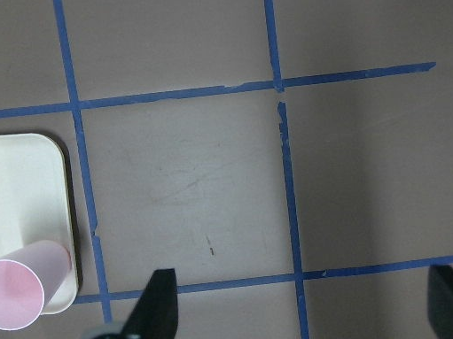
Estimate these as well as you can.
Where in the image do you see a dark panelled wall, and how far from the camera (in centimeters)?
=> Not in the image
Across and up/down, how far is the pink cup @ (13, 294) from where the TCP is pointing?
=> 30.3 centimeters to the left, then 16.4 centimeters down
